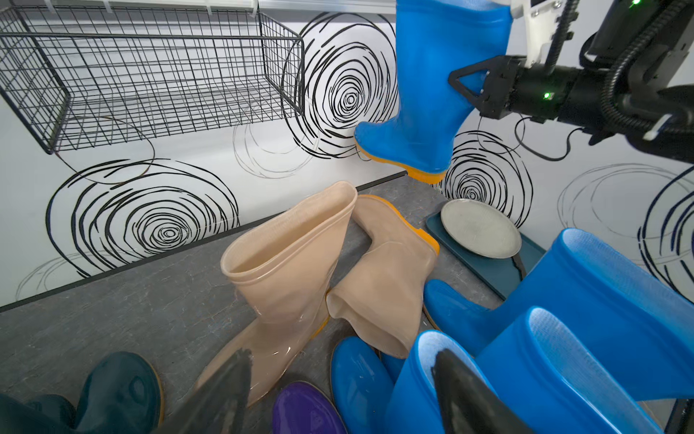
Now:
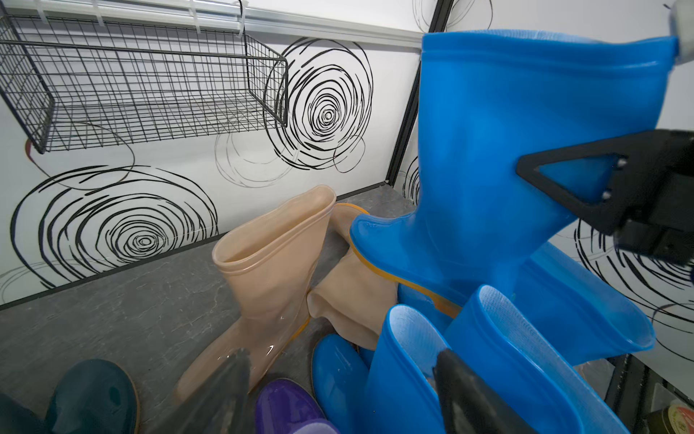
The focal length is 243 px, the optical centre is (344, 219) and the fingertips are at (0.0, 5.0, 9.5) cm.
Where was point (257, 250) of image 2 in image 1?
[269, 258]
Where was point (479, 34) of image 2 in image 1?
out of view
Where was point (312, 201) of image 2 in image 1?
[330, 200]
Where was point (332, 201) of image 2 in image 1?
[353, 200]
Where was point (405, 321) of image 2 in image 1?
[435, 347]
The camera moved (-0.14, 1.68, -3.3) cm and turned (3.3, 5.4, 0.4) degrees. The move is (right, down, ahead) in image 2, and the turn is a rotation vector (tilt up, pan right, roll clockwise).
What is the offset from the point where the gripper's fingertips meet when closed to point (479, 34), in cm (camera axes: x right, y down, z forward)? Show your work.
Same point in image 1: out of view, so can't triangulate
Depth ≈ 19.3 cm
Right of the camera ≈ 10.8 cm
Down from the camera ≈ -13.8 cm
From the fingertips = (right, down, depth) − fingertips = (10.8, -13.8, 19.3) − (0.0, 5.0, 9.5) = (10.8, -18.8, 9.8) cm
Between the fingers? no
